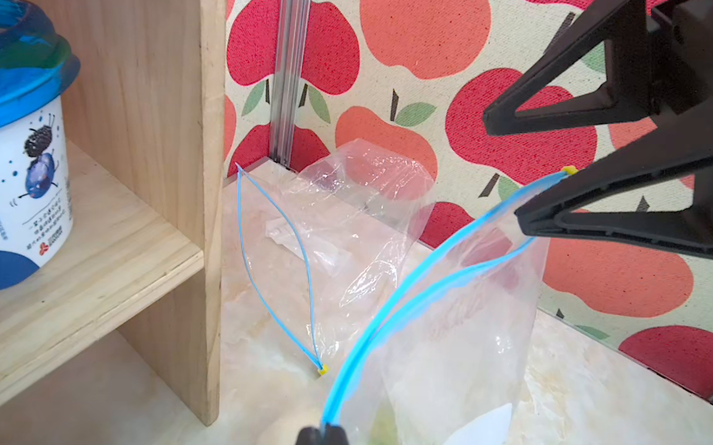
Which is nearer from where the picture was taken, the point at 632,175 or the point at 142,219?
the point at 632,175

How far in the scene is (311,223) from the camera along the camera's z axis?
0.622m

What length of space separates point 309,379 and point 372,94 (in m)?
0.409

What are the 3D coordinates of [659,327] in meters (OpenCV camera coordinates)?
(0.400, 0.130, 0.592)

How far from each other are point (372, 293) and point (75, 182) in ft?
1.210

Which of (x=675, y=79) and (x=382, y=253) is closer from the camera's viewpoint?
(x=675, y=79)

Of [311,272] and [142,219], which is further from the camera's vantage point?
[311,272]

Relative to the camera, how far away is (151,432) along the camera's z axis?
1.195ft

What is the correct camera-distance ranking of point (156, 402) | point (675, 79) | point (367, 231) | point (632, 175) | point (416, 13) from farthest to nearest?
point (367, 231) → point (416, 13) → point (156, 402) → point (675, 79) → point (632, 175)

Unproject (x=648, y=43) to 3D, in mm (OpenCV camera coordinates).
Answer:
(122, -71, 183)

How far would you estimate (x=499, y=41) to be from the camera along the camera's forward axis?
0.524 m

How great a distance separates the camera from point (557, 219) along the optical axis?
175 millimetres

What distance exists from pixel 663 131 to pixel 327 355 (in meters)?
0.382

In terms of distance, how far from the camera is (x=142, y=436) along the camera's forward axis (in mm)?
360

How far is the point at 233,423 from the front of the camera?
1.273 ft

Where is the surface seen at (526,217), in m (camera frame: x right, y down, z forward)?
(0.070, -0.002, 0.181)

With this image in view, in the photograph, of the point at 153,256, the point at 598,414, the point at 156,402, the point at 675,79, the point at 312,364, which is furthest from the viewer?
the point at 598,414

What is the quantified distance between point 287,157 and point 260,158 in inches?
2.00

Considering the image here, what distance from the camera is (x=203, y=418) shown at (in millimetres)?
373

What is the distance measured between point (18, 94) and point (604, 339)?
0.723 metres

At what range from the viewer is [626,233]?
0.561 feet

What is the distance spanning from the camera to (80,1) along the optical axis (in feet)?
0.702

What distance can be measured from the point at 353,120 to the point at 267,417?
45.0cm
